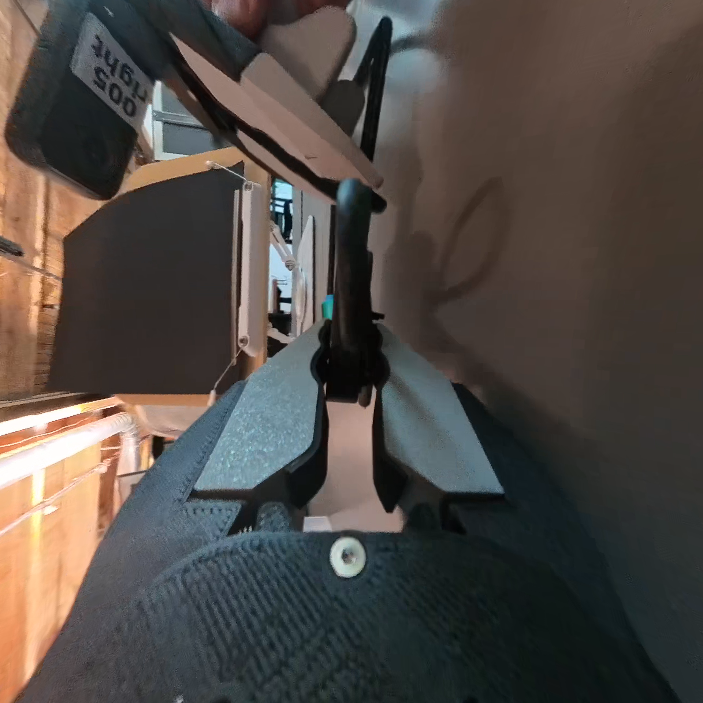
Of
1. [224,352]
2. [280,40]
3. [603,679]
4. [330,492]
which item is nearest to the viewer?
[603,679]

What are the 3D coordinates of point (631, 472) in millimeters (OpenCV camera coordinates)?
(61, 26, 64)

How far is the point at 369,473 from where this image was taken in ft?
0.691

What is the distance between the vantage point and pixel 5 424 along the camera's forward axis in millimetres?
2395

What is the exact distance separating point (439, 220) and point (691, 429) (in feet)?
0.358

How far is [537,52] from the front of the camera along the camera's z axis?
86 mm

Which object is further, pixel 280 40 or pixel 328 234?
pixel 328 234

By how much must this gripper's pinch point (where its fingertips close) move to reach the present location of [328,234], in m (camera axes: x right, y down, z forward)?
(-0.026, -0.120, 0.188)

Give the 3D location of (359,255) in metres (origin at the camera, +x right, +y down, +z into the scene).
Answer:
(0.003, -0.031, 0.096)

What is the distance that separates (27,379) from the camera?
125.37 inches

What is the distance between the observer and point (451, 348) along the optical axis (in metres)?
0.124

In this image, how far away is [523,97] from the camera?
0.091 meters

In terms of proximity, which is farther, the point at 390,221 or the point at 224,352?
the point at 224,352

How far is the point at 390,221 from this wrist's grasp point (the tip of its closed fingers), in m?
0.076

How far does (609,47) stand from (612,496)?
0.104 meters

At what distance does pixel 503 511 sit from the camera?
2.37 inches

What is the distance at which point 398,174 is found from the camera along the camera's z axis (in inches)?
6.80

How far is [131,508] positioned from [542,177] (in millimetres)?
132

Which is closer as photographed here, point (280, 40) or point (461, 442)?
point (461, 442)

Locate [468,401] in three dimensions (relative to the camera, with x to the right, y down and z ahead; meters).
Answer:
(0.034, 0.015, 0.087)

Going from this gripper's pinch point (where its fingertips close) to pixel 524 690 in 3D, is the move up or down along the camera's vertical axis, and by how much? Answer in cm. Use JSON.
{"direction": "down", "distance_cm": 5.8}

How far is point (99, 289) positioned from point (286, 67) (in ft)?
1.610

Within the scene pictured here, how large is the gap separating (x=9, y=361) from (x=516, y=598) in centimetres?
479.7

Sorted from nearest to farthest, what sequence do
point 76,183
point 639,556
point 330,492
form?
point 639,556, point 76,183, point 330,492

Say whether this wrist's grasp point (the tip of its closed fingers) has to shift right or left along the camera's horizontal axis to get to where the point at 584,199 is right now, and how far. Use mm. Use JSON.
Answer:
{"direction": "right", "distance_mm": 58}

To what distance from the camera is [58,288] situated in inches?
160.04

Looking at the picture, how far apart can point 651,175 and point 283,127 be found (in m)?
0.122
